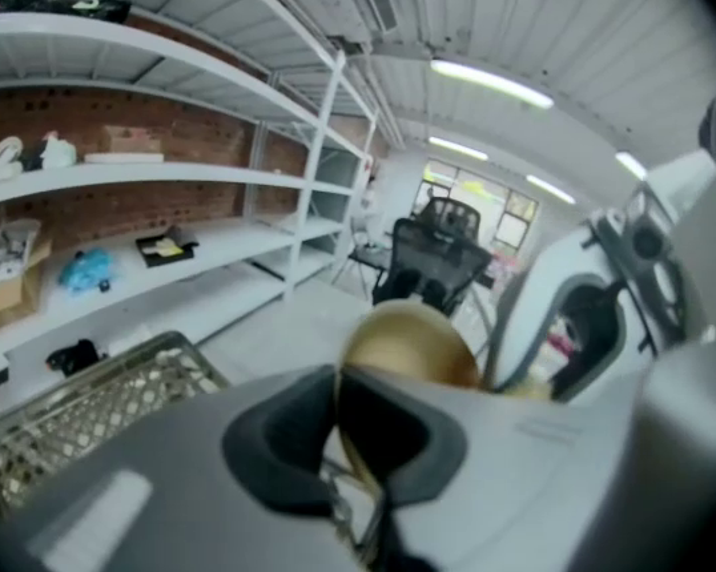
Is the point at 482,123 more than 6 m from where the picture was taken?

no

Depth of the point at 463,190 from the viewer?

4.91 m

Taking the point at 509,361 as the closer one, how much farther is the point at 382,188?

4.04 m

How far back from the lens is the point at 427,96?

2.35 m

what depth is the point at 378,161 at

3.97 m

